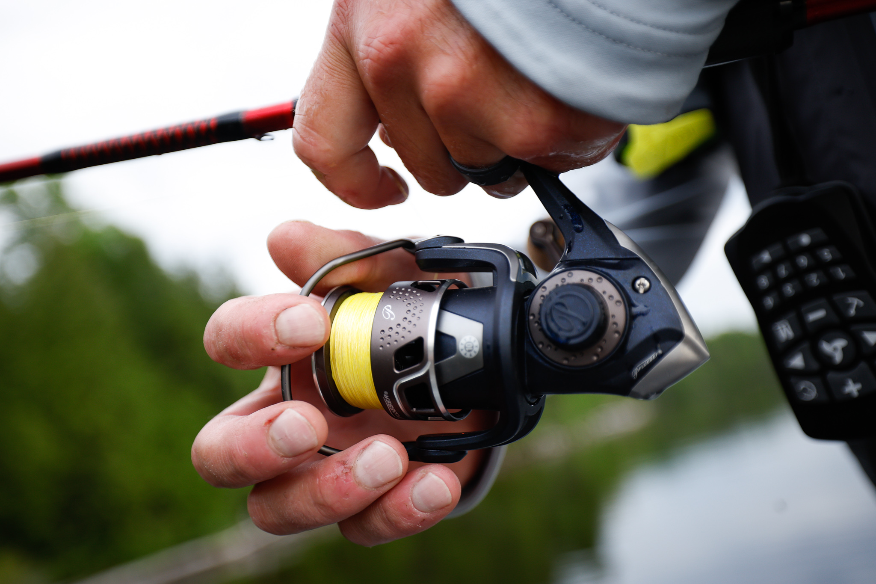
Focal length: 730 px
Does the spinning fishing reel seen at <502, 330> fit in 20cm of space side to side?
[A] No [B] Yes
B
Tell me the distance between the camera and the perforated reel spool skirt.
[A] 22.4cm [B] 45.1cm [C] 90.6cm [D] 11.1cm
A
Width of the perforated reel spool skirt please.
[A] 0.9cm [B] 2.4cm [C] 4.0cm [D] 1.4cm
C
